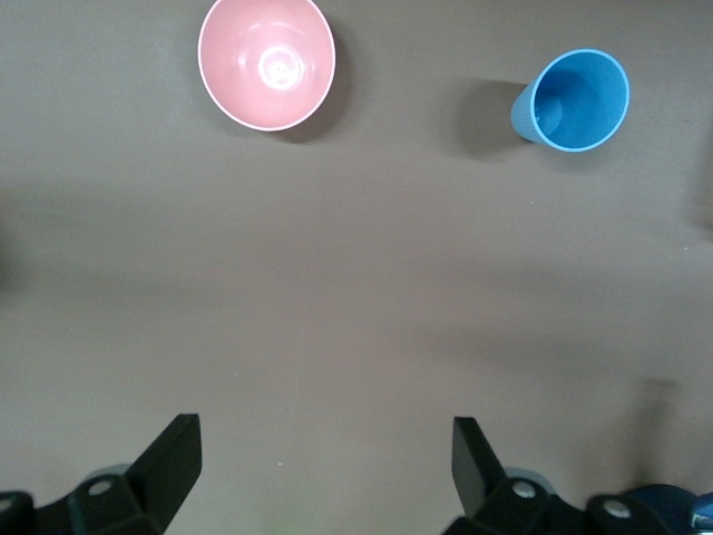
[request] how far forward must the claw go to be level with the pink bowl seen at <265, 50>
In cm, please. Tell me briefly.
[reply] About 32.3 cm, forward only.
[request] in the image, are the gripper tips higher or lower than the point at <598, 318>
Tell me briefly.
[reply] The gripper tips are lower in the image.
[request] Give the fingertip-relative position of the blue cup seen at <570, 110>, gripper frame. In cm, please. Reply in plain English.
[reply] 23.3 cm to the right, 19.0 cm up and 30.2 cm forward to reach the blue cup seen at <570, 110>.
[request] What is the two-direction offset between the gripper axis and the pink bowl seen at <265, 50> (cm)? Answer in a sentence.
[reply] To line the gripper up with the pink bowl seen at <265, 50> in its own frame, it should move 8.5 cm to the left and 25.6 cm up.
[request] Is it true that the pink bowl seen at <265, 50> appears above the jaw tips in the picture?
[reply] Yes.
